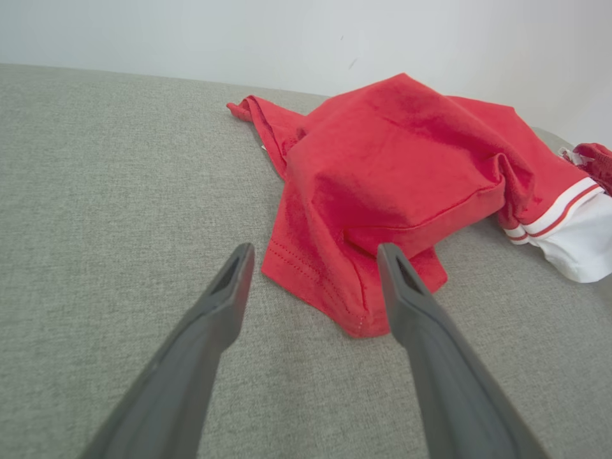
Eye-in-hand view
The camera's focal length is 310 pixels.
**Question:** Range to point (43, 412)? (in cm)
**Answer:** 11.2

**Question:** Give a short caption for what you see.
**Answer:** Crumpled red fabric on a grey surface

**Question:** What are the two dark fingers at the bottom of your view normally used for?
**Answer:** They are normally used for gripping and picking up objects.

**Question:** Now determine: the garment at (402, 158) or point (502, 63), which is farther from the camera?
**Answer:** point (502, 63)

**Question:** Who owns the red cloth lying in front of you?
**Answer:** I can't tell from the photo who owns it.

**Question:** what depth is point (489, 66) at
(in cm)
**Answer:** 60.5

